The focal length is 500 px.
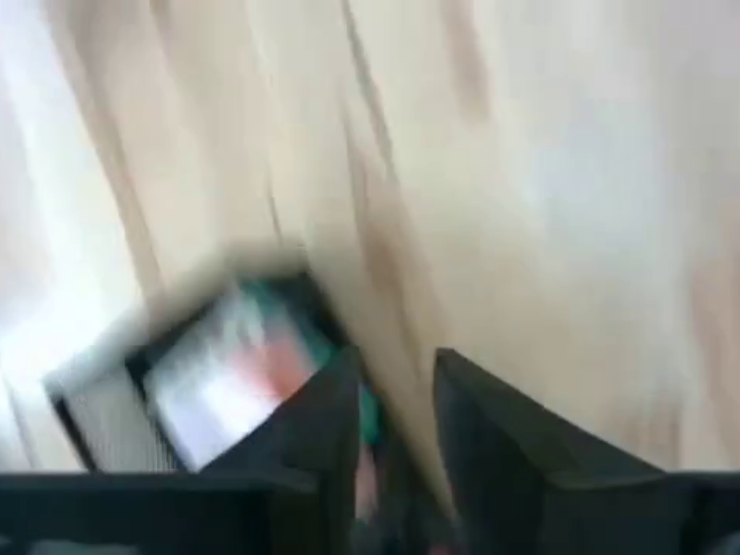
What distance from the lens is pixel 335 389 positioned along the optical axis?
82 millimetres

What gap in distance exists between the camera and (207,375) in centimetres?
22.2

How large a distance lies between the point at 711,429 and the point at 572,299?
0.07 m

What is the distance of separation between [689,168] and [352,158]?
4.69 inches

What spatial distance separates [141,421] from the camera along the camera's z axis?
0.761ft

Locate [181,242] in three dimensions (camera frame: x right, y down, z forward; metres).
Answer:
(-0.084, -0.015, 0.218)

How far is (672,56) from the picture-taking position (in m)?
0.17

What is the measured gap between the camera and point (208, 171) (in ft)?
0.69

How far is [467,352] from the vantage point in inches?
7.74

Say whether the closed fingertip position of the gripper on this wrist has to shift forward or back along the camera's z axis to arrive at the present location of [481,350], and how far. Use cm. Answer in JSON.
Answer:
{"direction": "forward", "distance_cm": 8.6}

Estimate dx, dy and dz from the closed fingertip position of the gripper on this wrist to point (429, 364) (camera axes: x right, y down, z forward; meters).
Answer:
(0.018, 0.015, 0.091)

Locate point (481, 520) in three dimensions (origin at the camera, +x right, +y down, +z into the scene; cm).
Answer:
(1.7, 3.7, 7.6)

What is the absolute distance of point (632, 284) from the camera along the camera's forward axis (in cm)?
18.1

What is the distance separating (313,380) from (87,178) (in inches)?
7.68

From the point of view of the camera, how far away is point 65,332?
0.24 metres

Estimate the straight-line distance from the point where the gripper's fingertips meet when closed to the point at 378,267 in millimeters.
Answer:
94

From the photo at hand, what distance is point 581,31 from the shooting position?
0.578 ft

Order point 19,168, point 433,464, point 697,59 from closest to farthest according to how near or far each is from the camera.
point 697,59 → point 433,464 → point 19,168

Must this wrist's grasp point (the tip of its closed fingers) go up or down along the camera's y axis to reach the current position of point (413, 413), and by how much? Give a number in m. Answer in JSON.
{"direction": "down", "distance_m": 0.036}

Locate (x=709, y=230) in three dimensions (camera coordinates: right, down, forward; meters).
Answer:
(0.116, -0.016, 0.174)

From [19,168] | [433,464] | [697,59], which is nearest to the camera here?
[697,59]

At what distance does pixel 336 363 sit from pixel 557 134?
0.13 m

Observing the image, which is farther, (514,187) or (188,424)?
(188,424)

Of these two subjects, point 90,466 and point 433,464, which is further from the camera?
point 90,466

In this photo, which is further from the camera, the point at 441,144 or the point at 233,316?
the point at 233,316

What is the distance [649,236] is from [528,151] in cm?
5.2

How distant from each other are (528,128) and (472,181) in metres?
0.03
